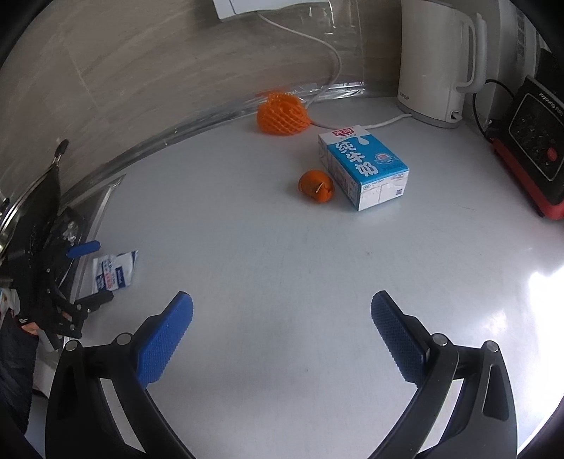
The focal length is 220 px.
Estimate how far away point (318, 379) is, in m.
0.14
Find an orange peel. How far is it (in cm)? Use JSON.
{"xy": [315, 185], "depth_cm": 22.8}
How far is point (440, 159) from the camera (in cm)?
24.8
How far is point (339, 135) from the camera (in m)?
0.24
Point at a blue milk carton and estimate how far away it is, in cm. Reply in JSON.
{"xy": [365, 165], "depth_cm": 20.2}
